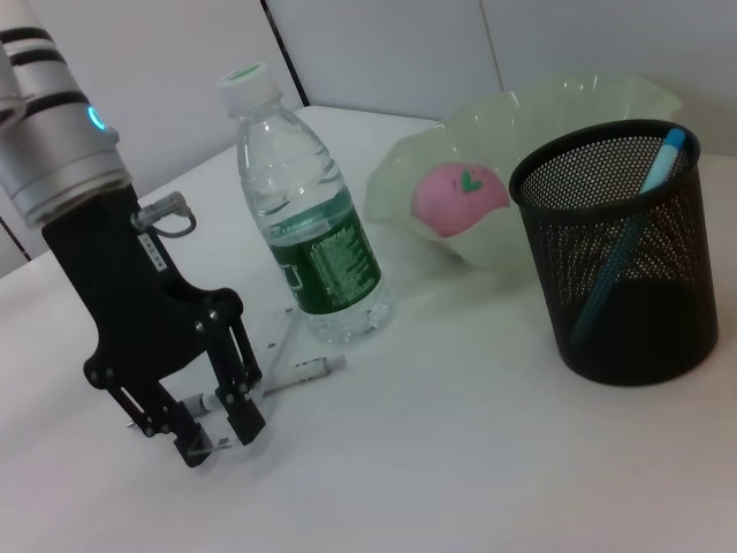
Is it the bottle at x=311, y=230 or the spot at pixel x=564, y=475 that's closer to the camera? the spot at pixel x=564, y=475
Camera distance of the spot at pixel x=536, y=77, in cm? approximately 59.3 centimetres
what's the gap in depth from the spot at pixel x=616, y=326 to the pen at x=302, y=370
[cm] approximately 10.6 centimetres
